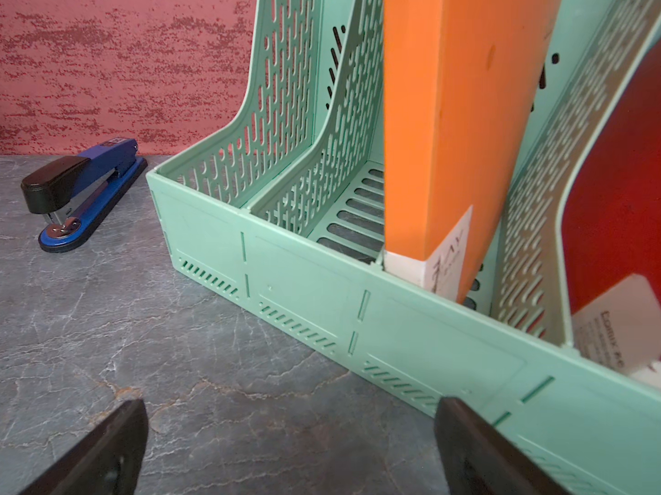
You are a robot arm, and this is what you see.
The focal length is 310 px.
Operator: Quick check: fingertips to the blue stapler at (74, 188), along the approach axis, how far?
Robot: About 8 inches, forward only.
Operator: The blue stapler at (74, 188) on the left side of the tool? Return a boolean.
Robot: True
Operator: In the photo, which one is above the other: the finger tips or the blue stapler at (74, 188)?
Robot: The blue stapler at (74, 188) appears above the finger tips in the photo.
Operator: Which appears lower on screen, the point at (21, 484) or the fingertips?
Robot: In the picture, the point at (21, 484) appears lower than the fingertips.
